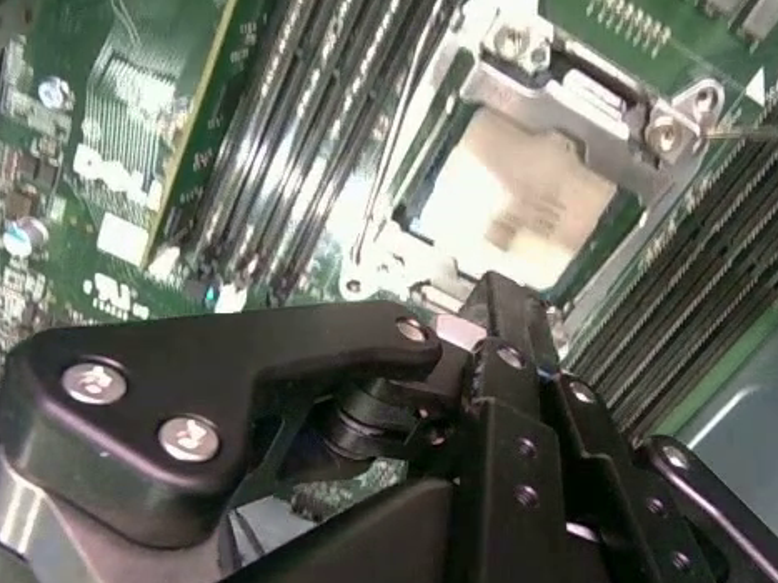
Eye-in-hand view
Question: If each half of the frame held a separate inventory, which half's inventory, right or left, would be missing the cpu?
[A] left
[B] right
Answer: A

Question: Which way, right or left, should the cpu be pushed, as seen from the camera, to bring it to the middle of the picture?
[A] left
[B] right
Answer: A

